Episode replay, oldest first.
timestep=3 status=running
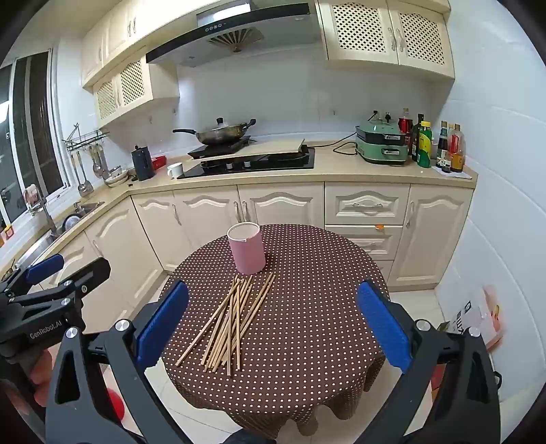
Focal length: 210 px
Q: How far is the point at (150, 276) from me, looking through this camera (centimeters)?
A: I'd say 132.1 centimeters.
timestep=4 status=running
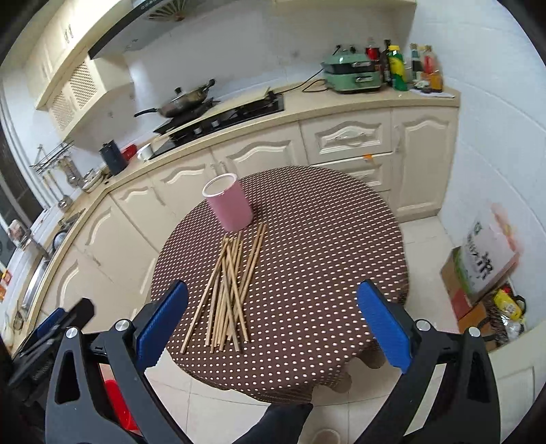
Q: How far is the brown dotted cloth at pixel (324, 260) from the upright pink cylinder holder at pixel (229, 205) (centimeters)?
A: I'd say 21.7 centimeters.
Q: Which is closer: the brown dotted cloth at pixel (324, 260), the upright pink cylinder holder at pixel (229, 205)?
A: The brown dotted cloth is the nearer one.
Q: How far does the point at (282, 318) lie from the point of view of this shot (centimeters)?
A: Roughly 29.5 centimeters.
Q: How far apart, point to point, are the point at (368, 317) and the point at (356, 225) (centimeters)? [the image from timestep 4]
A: ~30.9 centimeters
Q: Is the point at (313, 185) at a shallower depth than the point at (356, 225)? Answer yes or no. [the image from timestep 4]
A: no
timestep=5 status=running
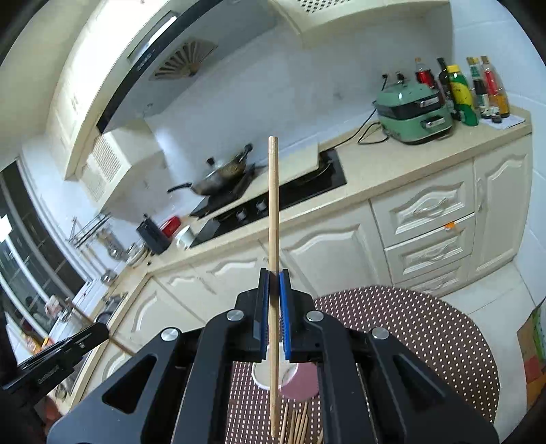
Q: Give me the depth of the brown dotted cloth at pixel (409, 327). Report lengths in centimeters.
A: It's 27.4 centimeters away.
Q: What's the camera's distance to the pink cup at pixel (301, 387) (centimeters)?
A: Estimated at 24.1 centimeters.
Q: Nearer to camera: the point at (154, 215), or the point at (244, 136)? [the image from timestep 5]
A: It looks like the point at (244, 136) is nearer.
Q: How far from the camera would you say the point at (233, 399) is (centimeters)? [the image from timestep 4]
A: Estimated at 71.5 centimeters.
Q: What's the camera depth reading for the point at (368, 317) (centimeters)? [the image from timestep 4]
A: It's 9.5 centimeters away.
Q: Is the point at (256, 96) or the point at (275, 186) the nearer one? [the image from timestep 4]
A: It looks like the point at (275, 186) is nearer.
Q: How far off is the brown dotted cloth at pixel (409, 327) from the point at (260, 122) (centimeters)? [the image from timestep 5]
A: approx 108.1 centimeters
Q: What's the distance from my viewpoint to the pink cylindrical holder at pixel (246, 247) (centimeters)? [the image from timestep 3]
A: It's roughly 47.2 centimeters from the lens.
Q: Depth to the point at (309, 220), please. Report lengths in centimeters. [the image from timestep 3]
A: Close to 97.6 centimeters.
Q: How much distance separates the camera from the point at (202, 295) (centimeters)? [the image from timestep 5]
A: I'd say 105.3 centimeters.
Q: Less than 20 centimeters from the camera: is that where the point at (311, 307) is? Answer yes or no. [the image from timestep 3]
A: no
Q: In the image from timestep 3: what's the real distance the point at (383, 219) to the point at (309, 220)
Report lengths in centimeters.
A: Approximately 35.9 centimeters.
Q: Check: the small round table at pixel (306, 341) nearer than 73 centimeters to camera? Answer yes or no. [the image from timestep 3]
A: yes
